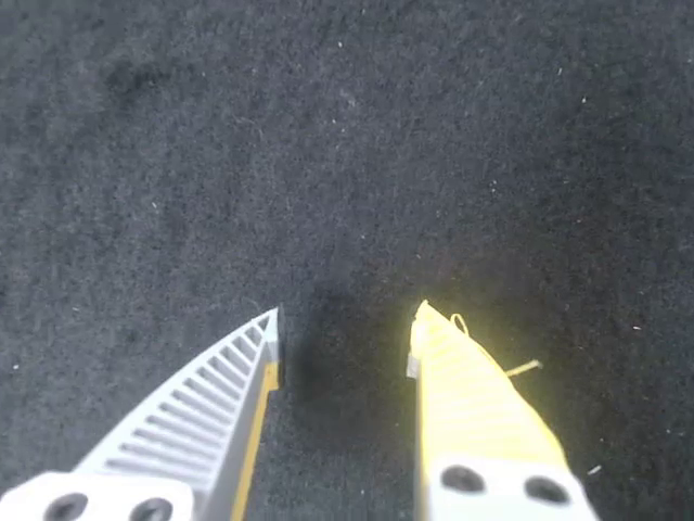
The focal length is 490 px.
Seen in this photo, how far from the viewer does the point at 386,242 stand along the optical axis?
0.440ft

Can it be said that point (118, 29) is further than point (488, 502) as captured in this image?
Yes

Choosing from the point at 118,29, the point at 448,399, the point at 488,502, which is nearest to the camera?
the point at 488,502

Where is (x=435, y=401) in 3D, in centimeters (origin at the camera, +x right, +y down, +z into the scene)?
(1.9, 2.8, 9.3)

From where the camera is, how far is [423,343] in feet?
0.369

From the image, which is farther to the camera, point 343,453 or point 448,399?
point 343,453

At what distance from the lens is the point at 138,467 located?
78mm

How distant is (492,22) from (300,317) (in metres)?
0.096

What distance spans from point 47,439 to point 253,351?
6.8 centimetres

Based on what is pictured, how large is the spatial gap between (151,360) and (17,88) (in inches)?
3.13

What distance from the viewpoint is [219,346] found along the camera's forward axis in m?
0.110

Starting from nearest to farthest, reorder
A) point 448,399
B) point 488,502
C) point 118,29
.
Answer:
point 488,502 → point 448,399 → point 118,29

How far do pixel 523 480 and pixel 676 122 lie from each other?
11.7 cm

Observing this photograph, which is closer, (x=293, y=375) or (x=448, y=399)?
(x=448, y=399)

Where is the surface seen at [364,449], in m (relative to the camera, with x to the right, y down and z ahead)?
(0.008, 0.054, 0.135)

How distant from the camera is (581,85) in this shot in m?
0.136

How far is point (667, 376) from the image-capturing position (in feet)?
0.456

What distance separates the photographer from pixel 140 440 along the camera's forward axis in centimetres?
8.3

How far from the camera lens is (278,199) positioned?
13.2cm

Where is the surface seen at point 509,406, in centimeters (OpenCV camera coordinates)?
(3.2, 2.8, 9.0)

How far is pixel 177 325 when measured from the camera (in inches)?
5.20

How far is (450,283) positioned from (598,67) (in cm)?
7.2

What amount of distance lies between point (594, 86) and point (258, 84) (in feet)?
0.302
